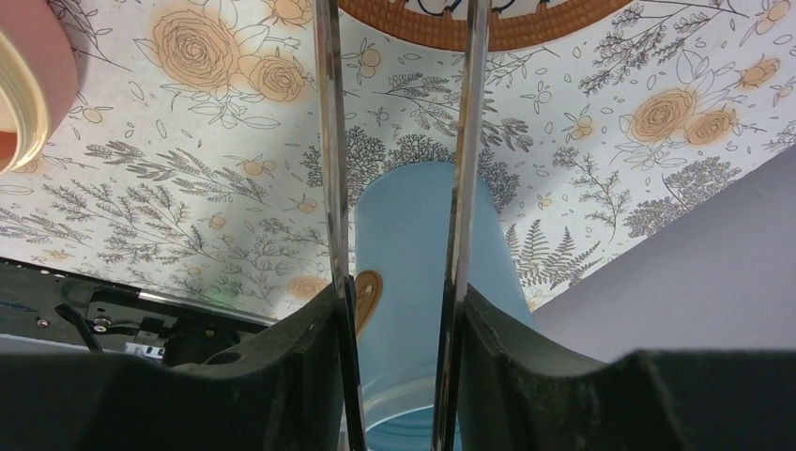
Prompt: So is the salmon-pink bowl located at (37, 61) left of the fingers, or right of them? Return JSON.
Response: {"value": "left"}

